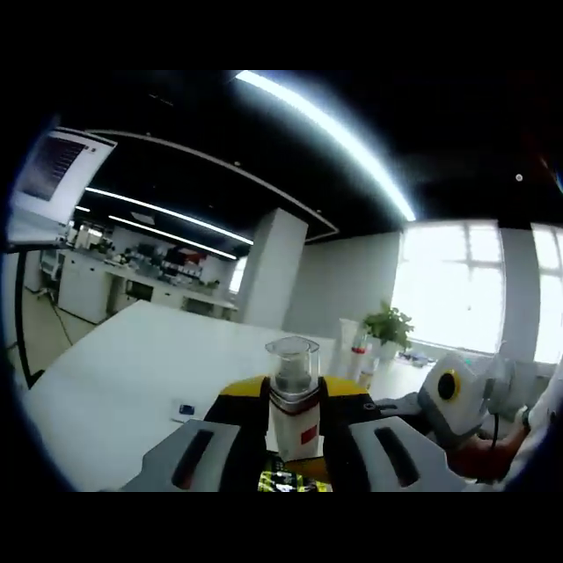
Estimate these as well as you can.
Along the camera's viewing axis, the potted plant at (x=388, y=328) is 3.2 ft out.
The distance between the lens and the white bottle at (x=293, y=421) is 0.3 ft.
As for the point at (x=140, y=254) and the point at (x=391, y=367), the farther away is the point at (x=140, y=254).
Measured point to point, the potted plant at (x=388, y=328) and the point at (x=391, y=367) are 0.9 ft apart.
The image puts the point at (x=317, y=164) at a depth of 6.6 ft.
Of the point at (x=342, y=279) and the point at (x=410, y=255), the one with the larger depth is the point at (x=342, y=279).
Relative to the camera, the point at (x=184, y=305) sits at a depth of 7.4 ft.
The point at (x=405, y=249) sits 7.9 ft from the camera.
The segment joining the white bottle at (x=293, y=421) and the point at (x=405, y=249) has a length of 9.9 ft.
